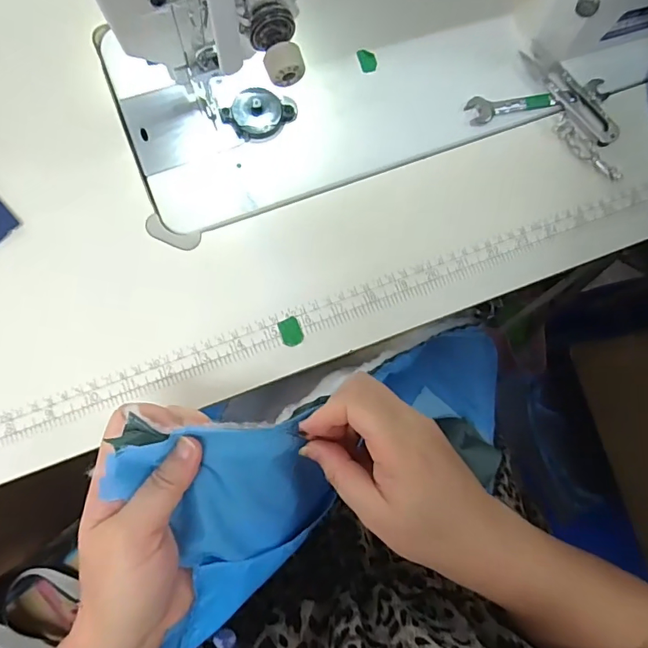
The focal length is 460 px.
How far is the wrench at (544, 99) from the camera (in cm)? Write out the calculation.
Edge pixels: (462, 109), (604, 82)
Physical span parallel to the image plane ≈ 11.7 cm
Apparent span = √((604 − 462)² + (109 − 82)²) = 145 px
Distance = focal length × physical span ÷ apparent span = 460 × 11.7 ÷ 145 = 37.1 cm
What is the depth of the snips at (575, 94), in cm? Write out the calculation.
Edge pixels: (531, 47), (614, 141)
Physical span parallel to the image plane ≈ 10.2 cm
Apparent span = √((614 − 531)² + (141 − 47)²) = 125 px
Distance = focal length × physical span ÷ apparent span = 460 × 10.2 ÷ 125 = 37.5 cm
